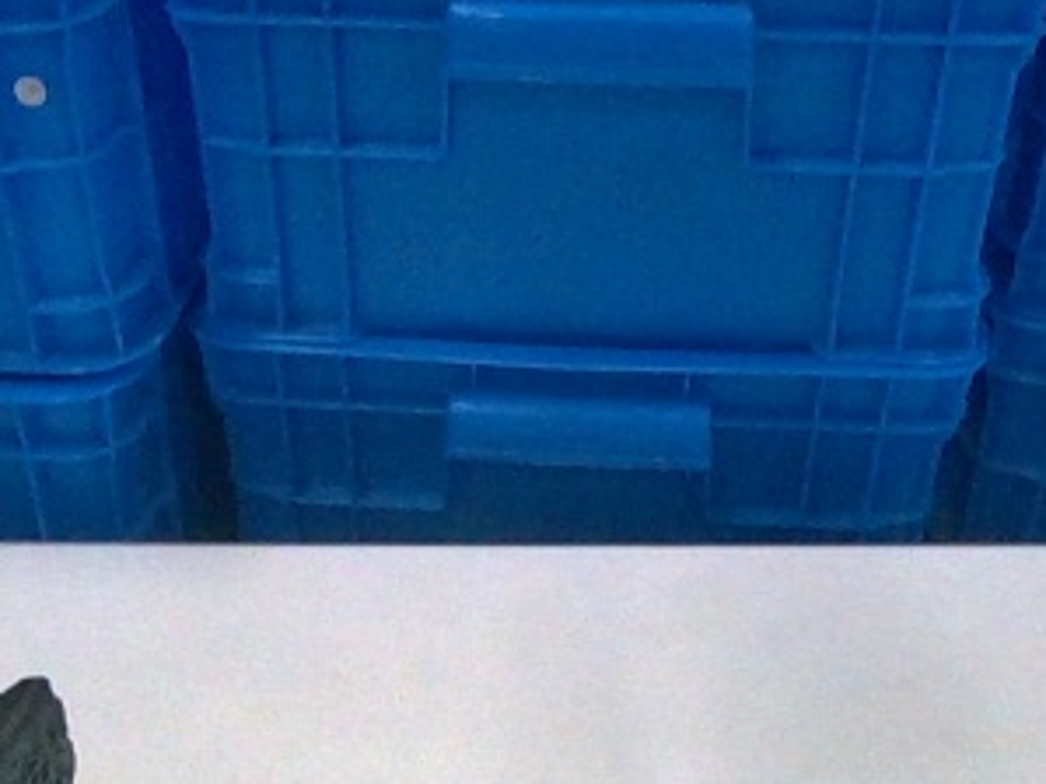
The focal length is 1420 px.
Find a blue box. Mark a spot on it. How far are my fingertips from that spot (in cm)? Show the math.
Where the fingertips would meet: at (659, 701), depth ≈ 10.0 cm
Blue box: at (655, 134), depth ≈ 49.8 cm
Forward = object depth - fingertip depth = 49.8 - 10.0 = 39.8 cm
Right of the fingertips ≈ 3.3 cm
Down from the fingertips ≈ -11.0 cm
Total distance = √(forward² + right² + down²) = √(39.8² + 3.3² + (-11.0)²) = 41.4 cm
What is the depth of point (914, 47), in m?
0.48
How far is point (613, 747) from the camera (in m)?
0.44
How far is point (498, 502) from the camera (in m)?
0.58
